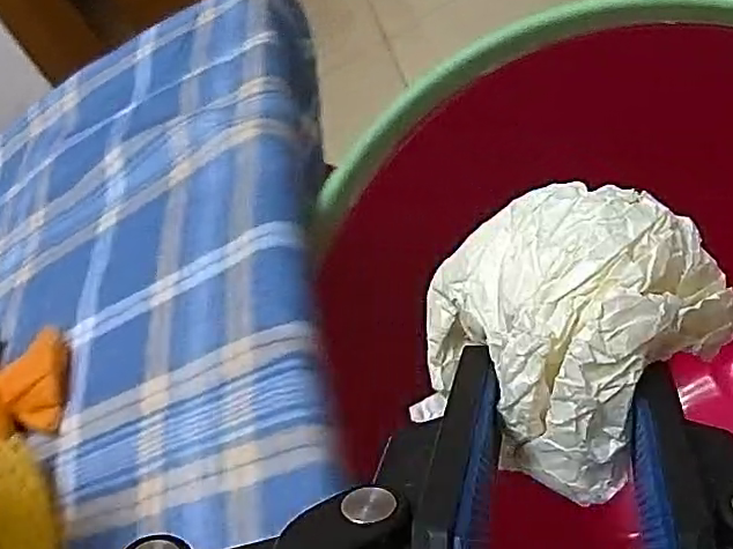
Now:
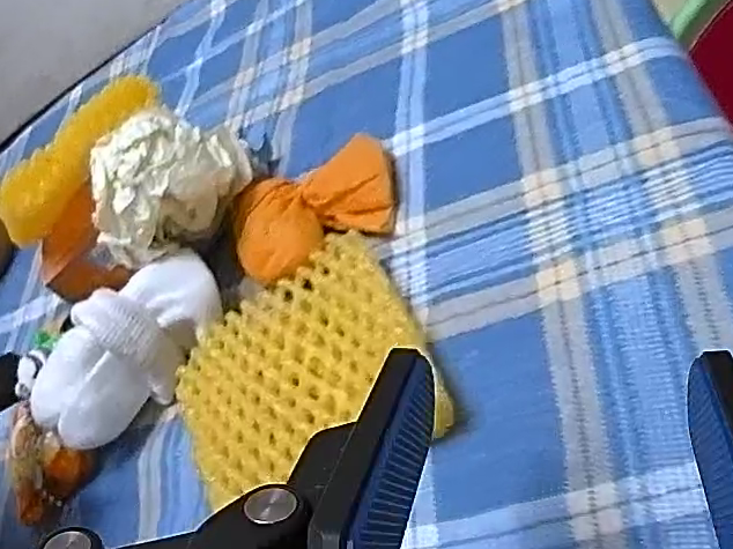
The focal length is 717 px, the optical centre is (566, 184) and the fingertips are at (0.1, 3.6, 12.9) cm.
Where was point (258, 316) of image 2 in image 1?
out of view
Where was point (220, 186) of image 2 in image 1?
out of view
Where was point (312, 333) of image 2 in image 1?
out of view
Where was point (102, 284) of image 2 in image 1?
out of view
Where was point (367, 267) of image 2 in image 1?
[21, 472]
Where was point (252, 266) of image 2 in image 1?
out of view
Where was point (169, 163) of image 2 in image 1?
out of view
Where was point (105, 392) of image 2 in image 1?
out of view
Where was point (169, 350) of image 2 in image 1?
out of view
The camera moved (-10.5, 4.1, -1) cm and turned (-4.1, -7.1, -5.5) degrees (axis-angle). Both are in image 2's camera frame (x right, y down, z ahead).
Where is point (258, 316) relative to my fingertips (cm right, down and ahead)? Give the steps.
Same point in image 1: out of view, so can't triangulate
Depth ≈ 20.7 cm
Right of the camera ≈ -9.6 cm
Down from the camera ≈ 4.1 cm
Offset = (right, down, depth) - fingertips = (-9.6, 4.1, 20.7) - (0.1, 3.6, 12.9) = (-9.7, 0.5, 7.8) cm
Between the fingers? no
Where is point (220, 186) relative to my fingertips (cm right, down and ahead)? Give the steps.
Same point in image 1: out of view, so can't triangulate
Depth ≈ 22.3 cm
Right of the camera ≈ -11.8 cm
Down from the camera ≈ 0.1 cm
Offset = (right, down, depth) - fingertips = (-11.8, 0.1, 22.3) - (0.1, 3.6, 12.9) = (-11.9, -3.5, 9.4) cm
Between the fingers? no
